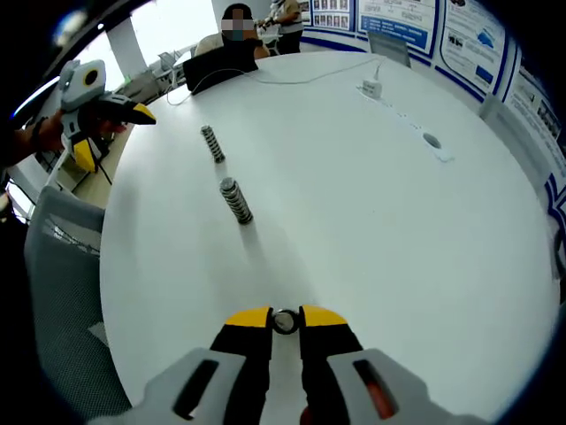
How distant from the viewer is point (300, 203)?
0.192 m

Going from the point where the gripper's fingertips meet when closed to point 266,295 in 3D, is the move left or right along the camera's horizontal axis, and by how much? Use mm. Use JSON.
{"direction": "left", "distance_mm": 21}

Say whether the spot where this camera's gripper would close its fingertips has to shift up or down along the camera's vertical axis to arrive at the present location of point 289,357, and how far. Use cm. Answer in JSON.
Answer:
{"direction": "down", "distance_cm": 5.2}

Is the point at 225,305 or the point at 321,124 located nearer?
the point at 225,305

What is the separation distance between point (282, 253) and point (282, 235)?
0.019m

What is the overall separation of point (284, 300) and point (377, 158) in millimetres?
204

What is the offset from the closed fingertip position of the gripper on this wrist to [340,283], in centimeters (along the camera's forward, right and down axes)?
(2.5, 4.3, -0.6)

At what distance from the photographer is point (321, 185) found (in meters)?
0.201

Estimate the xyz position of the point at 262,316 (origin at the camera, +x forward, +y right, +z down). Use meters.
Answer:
(0.087, -0.013, 0.051)

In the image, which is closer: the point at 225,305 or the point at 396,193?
the point at 225,305

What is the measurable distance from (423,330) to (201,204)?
0.898ft

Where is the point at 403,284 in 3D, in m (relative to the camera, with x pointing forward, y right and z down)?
(0.142, 0.110, 0.061)

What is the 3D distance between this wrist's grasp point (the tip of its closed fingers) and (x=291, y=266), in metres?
0.041

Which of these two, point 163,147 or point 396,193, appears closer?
point 396,193

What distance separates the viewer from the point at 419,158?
8.50 inches

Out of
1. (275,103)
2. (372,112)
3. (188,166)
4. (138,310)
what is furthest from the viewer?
(275,103)

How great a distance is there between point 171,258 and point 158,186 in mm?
126

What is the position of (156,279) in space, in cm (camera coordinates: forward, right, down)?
(16.1, -14.3, 6.6)

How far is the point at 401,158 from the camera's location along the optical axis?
0.217 metres

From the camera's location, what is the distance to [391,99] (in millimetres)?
308

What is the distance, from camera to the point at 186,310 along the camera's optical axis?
14.5 centimetres

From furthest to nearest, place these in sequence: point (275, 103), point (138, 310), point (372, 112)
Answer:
1. point (275, 103)
2. point (372, 112)
3. point (138, 310)

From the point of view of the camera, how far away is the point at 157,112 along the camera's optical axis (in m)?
0.399

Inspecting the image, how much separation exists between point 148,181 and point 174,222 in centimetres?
12.3

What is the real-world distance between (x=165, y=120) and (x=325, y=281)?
19.33 inches

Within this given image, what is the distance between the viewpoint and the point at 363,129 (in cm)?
24.9

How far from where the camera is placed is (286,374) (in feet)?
0.377
